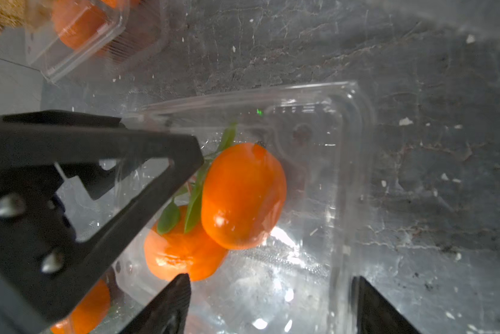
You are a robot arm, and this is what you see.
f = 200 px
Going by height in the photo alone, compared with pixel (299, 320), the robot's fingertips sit higher.
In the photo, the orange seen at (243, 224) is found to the left of the gripper.
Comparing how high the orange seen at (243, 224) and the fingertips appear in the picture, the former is higher.
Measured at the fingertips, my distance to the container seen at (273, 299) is 8.6 centimetres.
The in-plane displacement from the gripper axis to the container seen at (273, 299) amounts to 0.1 centimetres right and 7.6 centimetres down.
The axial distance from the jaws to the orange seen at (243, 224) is 2.2 centimetres.
